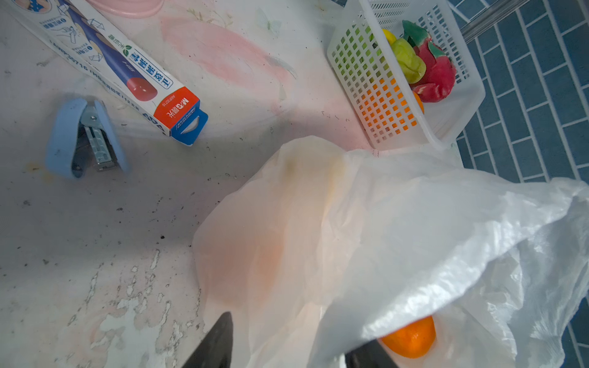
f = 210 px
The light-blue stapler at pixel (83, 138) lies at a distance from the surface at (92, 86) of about 6 cm.
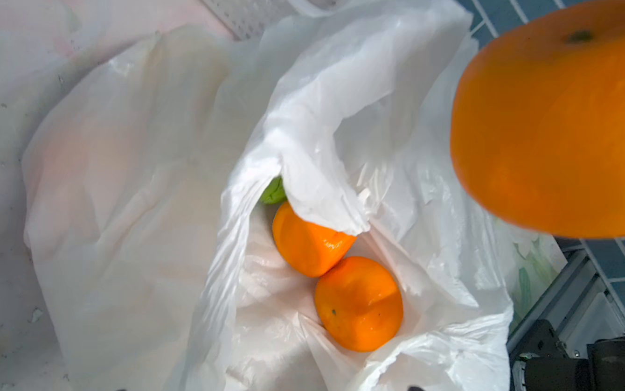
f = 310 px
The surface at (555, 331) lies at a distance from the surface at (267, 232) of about 46 cm.
